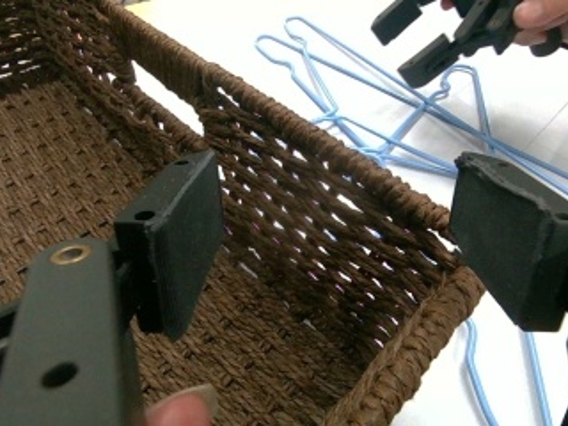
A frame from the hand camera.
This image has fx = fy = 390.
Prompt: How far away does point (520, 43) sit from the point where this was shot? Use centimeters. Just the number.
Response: 28.3

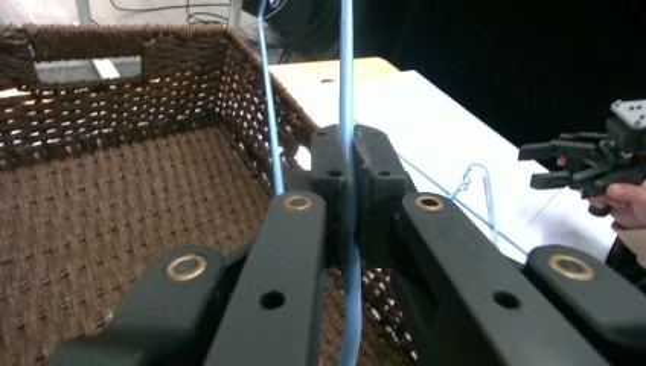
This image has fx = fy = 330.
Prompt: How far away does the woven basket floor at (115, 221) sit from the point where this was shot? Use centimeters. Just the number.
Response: 28.2

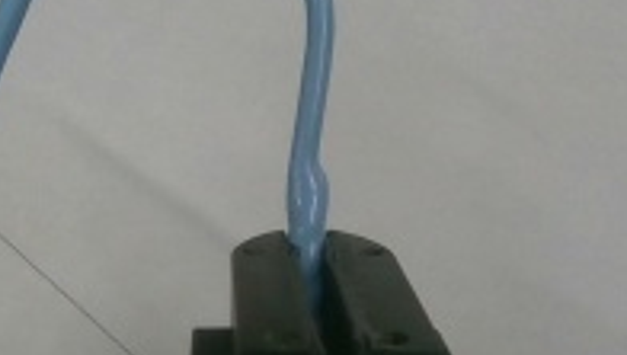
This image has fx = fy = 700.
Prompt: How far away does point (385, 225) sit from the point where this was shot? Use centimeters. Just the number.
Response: 17.9

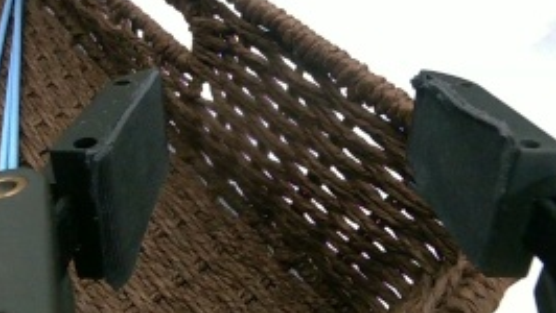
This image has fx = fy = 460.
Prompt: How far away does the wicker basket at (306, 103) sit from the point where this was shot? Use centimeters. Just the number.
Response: 17.1

